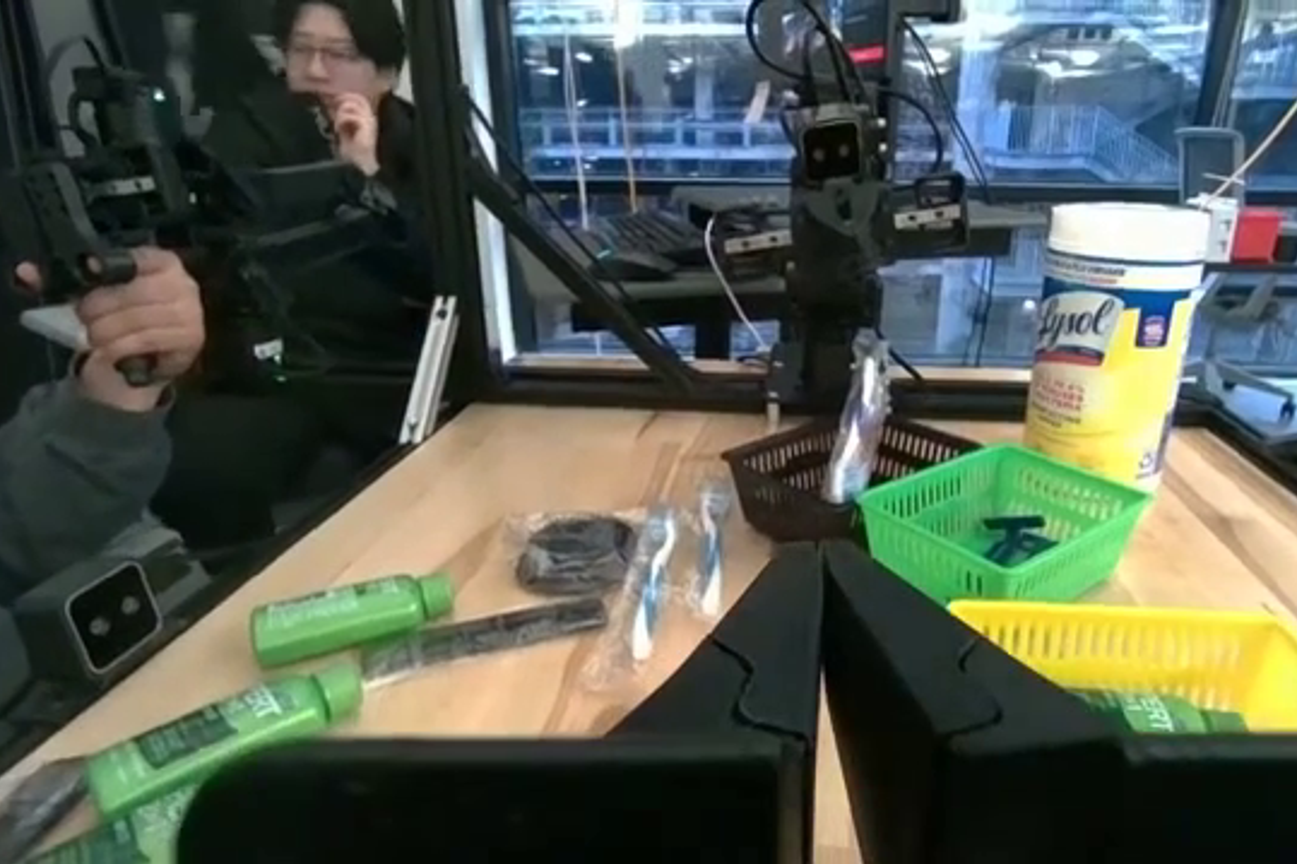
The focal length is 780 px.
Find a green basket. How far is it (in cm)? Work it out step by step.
Position in the image: (927, 554)
Edges: (867, 526), (1137, 521)
Size in the image = sqrt((1137 - 867)^2 + (526 - 521)^2) = 270 px
True size ≈ 15.9 cm
Depth = focal length * true size / size in the image = 780 * 15.9 / 270 = 45.9 cm
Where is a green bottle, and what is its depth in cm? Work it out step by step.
Position in the image: (309, 626)
Edges: (345, 587), (359, 643)
Size in the image = sqrt((359 - 345)^2 + (643 - 587)^2) = 58 px
True size ≈ 3.2 cm
Depth = focal length * true size / size in the image = 780 * 3.2 / 58 = 43.0 cm
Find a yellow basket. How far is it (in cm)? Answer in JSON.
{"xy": [1228, 660], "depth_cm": 35.6}
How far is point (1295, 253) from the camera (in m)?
2.253
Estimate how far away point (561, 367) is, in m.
0.857
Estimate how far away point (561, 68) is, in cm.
328.2
